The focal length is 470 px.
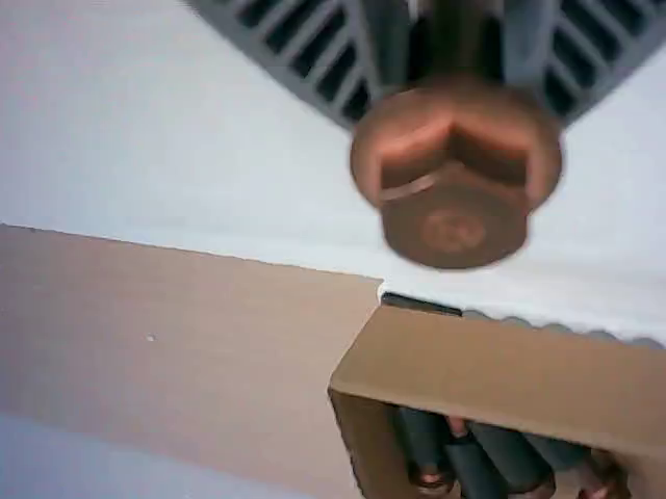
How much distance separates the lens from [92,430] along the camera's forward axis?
214mm

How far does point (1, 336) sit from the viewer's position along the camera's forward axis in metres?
0.230

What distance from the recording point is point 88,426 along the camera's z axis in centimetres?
21.4

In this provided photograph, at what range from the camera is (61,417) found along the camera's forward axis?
8.41 inches

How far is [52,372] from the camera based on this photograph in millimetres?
226

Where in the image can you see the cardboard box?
(500, 375)
